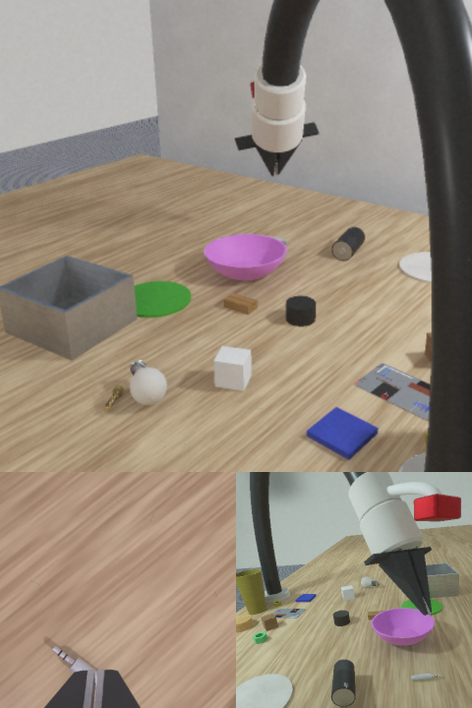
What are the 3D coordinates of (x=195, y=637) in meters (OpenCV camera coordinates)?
(0.045, 0.027, 0.230)

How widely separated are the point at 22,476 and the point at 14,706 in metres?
0.128

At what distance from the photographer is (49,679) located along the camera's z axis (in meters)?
0.220

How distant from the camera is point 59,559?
228mm

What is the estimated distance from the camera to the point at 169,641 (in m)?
0.228

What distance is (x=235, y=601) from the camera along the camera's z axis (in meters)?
0.235

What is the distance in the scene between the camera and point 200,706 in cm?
22.5

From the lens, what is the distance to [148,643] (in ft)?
0.745

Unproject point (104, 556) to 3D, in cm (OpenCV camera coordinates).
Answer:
(-0.8, -1.9, 23.1)

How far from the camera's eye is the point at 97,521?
233 millimetres

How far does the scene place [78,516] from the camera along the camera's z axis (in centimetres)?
23.3

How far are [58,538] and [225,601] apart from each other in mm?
104

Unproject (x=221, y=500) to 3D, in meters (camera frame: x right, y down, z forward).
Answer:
(0.064, -0.055, 0.242)

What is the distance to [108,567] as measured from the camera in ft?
0.756
